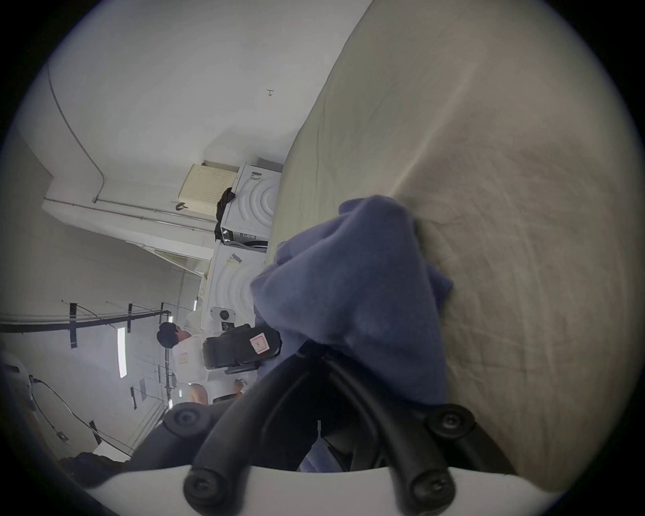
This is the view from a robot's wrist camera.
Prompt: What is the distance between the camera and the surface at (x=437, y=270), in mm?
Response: 68 mm

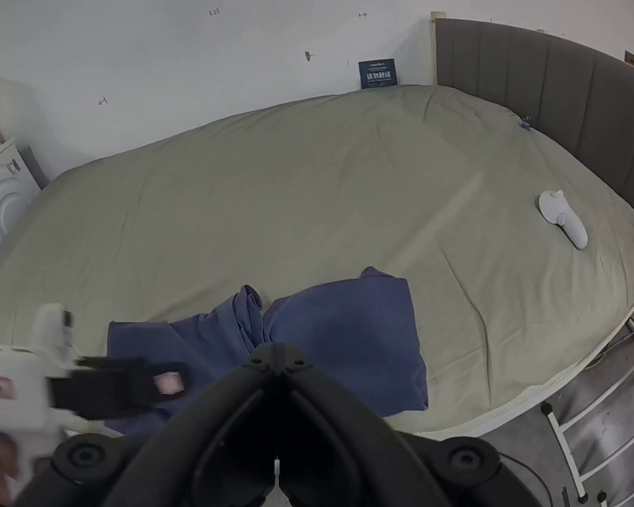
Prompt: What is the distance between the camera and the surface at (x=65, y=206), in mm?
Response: 691 mm

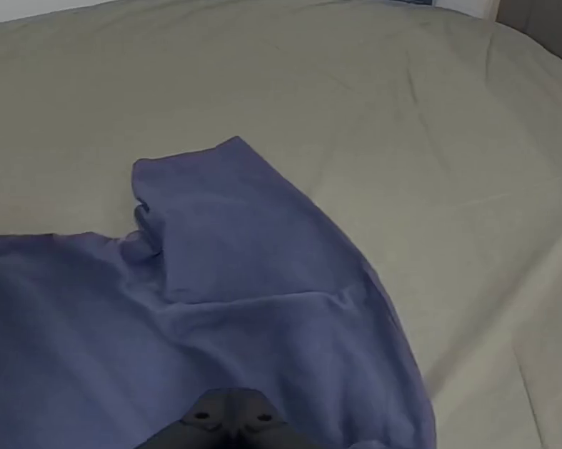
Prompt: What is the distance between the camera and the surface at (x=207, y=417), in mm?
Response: 88 mm

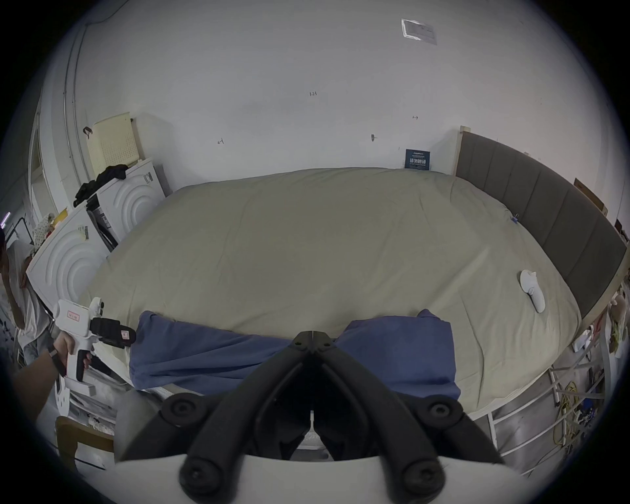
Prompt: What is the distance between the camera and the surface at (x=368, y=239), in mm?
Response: 485 mm

